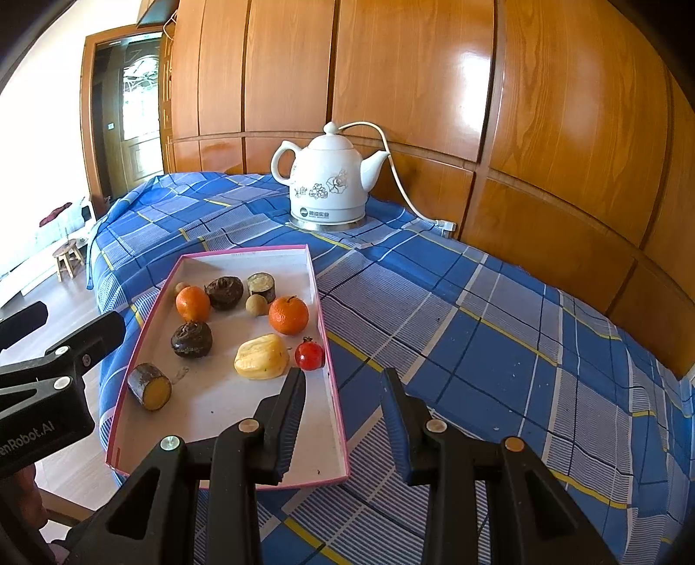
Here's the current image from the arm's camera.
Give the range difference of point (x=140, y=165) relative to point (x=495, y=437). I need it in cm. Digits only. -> 268.2
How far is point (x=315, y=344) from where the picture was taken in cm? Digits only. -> 23.7
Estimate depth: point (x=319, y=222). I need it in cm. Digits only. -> 47.1
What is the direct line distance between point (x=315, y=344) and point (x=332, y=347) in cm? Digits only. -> 3.4
